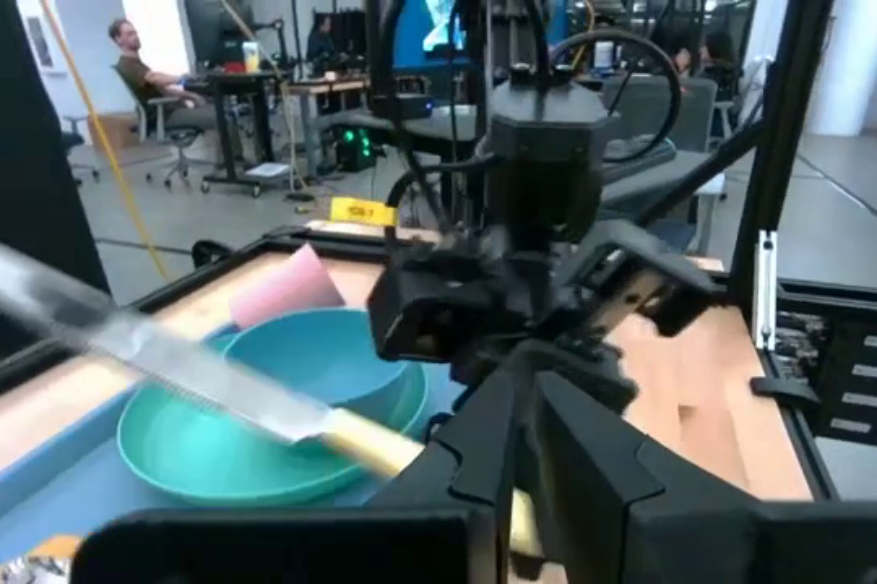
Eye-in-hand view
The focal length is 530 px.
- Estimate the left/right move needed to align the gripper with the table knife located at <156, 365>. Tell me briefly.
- Estimate: 10.3 centimeters to the left.
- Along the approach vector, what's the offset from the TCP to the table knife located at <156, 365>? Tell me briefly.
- Around 4.2 centimeters forward.
